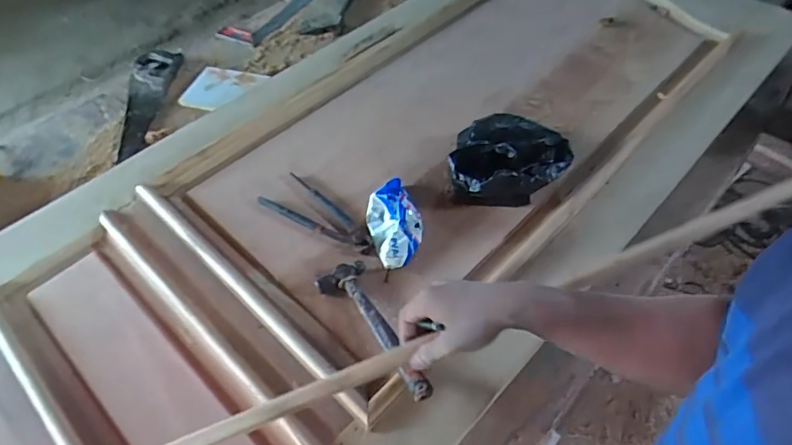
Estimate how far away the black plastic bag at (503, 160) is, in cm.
86.5
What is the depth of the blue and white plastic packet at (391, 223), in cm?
81.5
